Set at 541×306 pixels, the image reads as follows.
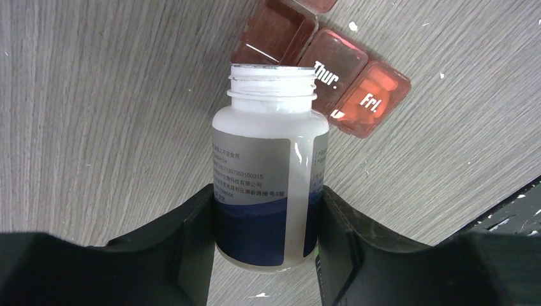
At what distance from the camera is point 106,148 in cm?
18.4

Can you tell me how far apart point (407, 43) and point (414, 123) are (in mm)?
53

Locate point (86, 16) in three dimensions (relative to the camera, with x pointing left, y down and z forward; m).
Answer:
(0.092, -0.069, 0.137)

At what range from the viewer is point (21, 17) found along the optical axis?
13.7 centimetres

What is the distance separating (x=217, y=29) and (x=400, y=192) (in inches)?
6.89

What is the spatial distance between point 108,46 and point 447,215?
0.27 metres

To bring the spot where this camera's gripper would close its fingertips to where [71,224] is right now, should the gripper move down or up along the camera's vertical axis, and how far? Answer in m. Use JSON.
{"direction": "down", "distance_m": 0.040}

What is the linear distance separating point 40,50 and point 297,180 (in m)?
0.15

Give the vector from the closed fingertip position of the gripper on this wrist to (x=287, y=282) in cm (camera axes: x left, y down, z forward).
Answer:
(-2.1, 11.5, 13.6)

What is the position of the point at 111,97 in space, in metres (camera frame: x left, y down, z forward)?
(0.094, -0.034, 0.162)

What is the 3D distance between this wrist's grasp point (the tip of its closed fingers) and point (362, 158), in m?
0.08

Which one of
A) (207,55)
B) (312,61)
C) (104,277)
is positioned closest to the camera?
(104,277)

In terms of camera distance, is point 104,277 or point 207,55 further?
point 207,55

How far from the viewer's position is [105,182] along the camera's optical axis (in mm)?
202

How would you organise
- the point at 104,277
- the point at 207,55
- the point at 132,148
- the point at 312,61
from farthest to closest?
the point at 132,148, the point at 207,55, the point at 312,61, the point at 104,277

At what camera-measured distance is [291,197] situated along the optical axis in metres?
0.11

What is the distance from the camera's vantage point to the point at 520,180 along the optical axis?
8.17 inches

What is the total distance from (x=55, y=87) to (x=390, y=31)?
0.622ft

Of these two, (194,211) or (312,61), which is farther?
(312,61)

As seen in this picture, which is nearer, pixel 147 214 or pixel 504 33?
pixel 504 33

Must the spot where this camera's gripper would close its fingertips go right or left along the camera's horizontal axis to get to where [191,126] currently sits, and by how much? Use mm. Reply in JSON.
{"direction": "left", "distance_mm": 47}

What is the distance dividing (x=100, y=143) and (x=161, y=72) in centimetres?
7.0

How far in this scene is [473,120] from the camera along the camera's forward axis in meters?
0.18

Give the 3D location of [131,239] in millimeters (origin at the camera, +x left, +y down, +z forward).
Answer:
(36, 22, 71)

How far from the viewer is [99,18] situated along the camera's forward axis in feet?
0.45

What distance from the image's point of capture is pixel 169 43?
0.14 meters

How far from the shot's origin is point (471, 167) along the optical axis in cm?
19.9
